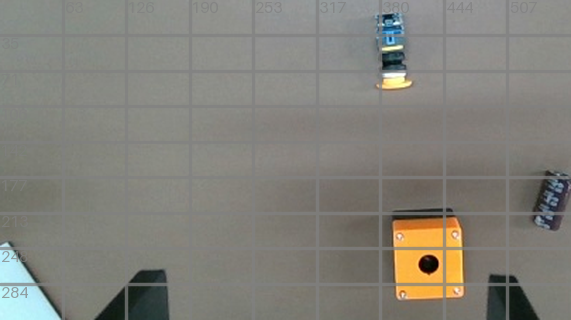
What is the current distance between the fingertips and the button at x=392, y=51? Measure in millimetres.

421

